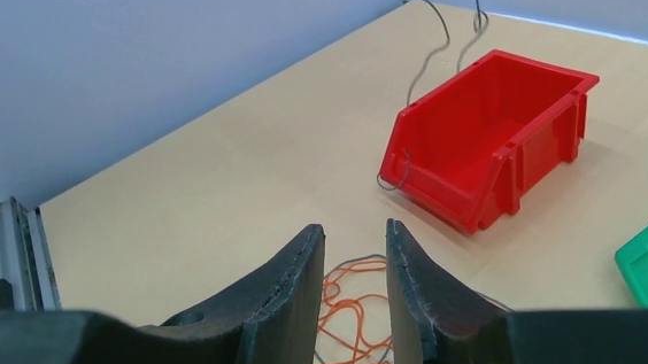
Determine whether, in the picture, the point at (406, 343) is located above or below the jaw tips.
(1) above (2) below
2
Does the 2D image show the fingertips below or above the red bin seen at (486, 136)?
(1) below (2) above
1
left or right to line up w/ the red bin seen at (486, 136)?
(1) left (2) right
2
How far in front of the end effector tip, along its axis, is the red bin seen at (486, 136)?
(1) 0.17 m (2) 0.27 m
2
